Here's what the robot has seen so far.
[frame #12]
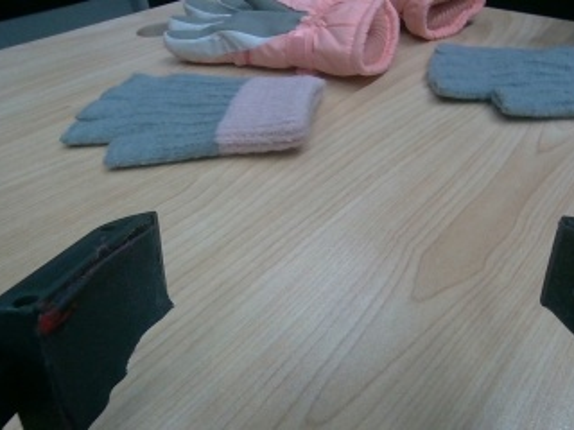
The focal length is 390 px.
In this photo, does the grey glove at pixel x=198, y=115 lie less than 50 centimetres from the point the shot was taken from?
Yes.

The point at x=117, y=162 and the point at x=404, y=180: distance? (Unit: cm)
15.9 centimetres.

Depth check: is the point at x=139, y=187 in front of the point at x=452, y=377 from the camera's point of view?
No.

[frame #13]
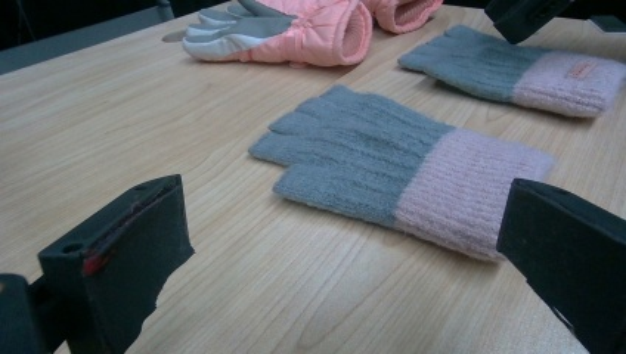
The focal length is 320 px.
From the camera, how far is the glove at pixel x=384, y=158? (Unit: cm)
17.6 centimetres.

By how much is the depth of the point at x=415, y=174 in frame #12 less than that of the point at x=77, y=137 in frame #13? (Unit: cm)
4.9 centimetres.

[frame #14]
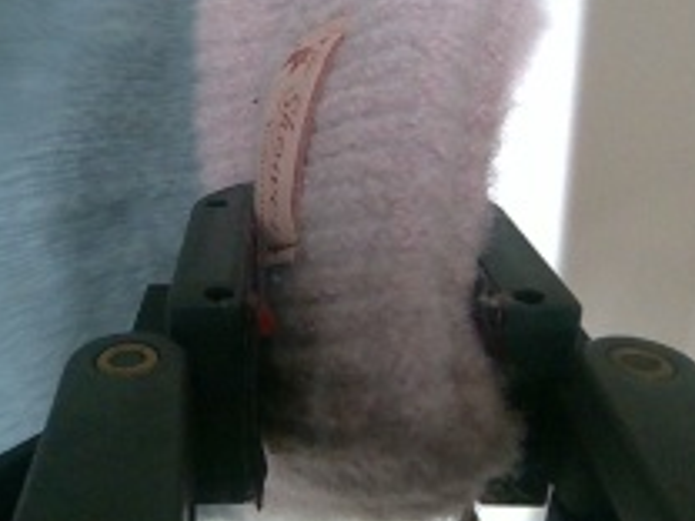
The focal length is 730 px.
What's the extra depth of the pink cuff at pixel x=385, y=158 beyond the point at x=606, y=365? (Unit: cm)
3.0 centimetres.

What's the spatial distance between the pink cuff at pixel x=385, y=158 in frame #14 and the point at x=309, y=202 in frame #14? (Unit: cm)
1.3 centimetres.

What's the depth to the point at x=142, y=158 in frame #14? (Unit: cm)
16.3 centimetres.

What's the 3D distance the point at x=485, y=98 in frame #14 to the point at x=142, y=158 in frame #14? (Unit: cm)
8.3 centimetres.

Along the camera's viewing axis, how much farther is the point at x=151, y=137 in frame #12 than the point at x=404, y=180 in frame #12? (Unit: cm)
4.0 centimetres.

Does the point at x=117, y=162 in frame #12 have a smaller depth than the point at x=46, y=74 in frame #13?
Yes.

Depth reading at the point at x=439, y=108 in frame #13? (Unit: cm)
23.3 centimetres.

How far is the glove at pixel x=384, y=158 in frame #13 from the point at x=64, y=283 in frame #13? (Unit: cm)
14.8 centimetres.

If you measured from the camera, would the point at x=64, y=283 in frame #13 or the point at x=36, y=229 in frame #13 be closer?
The point at x=64, y=283 in frame #13.

